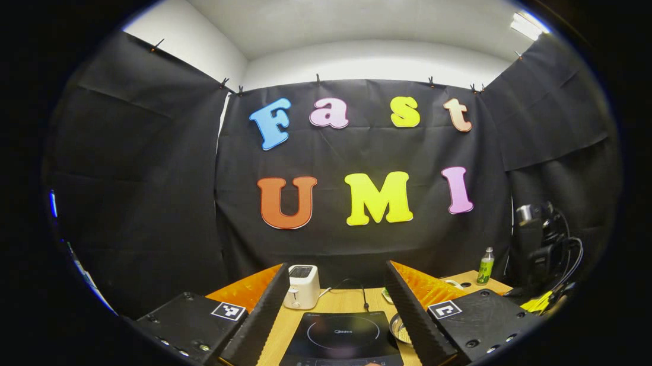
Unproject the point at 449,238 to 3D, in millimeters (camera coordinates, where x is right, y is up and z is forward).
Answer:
(638, -337, 799)

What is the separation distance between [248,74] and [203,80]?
1373 millimetres

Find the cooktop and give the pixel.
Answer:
(342,340)

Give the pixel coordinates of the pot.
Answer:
[397,329]

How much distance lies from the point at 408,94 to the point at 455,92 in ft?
1.49

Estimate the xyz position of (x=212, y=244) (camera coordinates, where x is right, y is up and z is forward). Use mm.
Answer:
(-599, -359, 811)

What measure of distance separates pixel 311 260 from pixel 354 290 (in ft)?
0.90

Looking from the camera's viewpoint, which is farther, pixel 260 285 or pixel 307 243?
pixel 307 243

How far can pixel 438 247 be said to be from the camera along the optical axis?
2.627 ft

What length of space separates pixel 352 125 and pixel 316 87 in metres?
0.45

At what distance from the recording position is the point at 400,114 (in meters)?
1.03

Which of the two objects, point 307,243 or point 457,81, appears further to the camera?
point 457,81

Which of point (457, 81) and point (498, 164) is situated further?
point (457, 81)

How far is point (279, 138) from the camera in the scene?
3.401 ft

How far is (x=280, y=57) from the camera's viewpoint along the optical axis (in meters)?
1.94

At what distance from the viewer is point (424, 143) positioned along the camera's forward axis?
0.97 m

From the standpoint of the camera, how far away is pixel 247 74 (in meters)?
1.96

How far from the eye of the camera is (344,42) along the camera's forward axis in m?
1.81

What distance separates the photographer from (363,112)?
1.05 m
